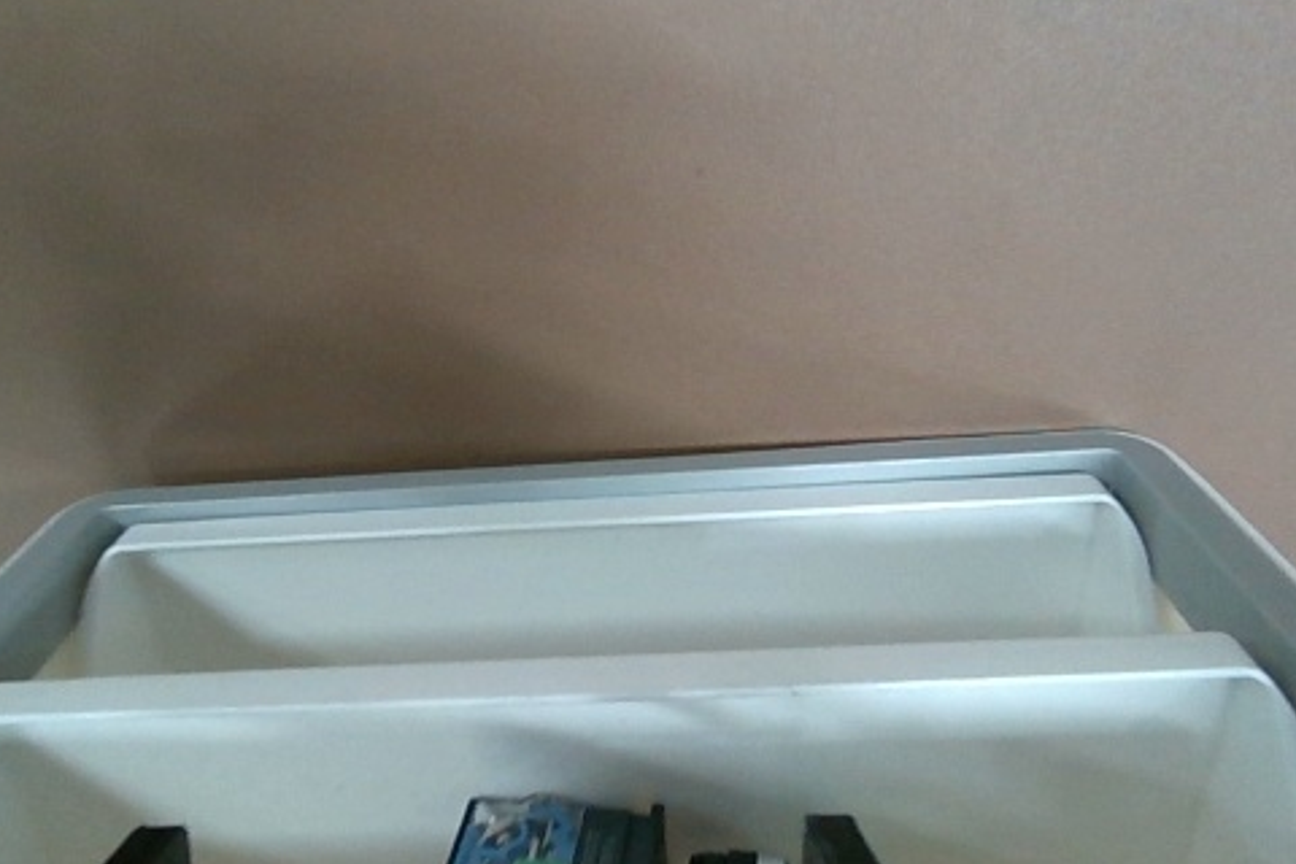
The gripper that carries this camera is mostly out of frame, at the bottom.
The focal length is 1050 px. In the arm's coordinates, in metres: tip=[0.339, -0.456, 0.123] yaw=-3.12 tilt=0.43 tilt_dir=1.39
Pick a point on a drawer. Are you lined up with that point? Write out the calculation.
Drawer: at (589, 708)
Going straight down, the gripper lands at: (504, 844)
Error right in the picture ≈ 0.011 m
Error up in the picture ≈ -0.005 m, ignoring height (the point only appears above the landing spot because of the viewpoint)
Picture right, in the arm's axes = (cos(yaw), sin(yaw)) = (cos(-3.12), sin(-3.12)) = (-1.000, -0.022)
Picture up, in the arm's axes = (-sin(yaw), cos(yaw)) = (0.022, -1.000)
Move = error right * picture right + error up * picture up = 0.011 * (-1.000, -0.022) + (-0.005) * (0.022, -1.000) = (-0.011, 0.005) m
Goal = tip + move = (0.339, -0.456) + (-0.011, 0.005) = (0.328, -0.451) m
Distance to move = sqrt((-0.011)^2 + 0.005^2) = 0.012 m
Lined up (within 0.02 m)? 0.012 < 0.02, so yes
